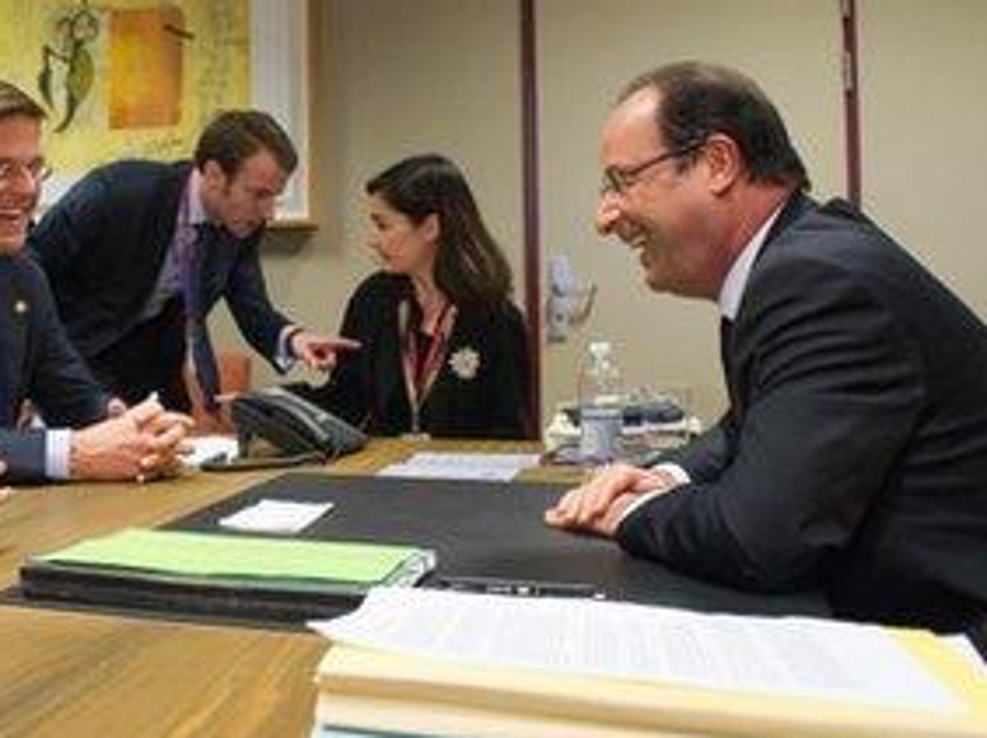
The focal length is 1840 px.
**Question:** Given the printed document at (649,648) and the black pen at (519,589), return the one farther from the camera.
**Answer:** the black pen

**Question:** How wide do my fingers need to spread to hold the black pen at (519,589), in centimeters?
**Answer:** approximately 0.9 cm

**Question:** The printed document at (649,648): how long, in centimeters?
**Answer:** approximately 31.8 cm

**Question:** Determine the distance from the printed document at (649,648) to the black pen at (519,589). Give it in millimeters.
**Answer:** approximately 308 mm

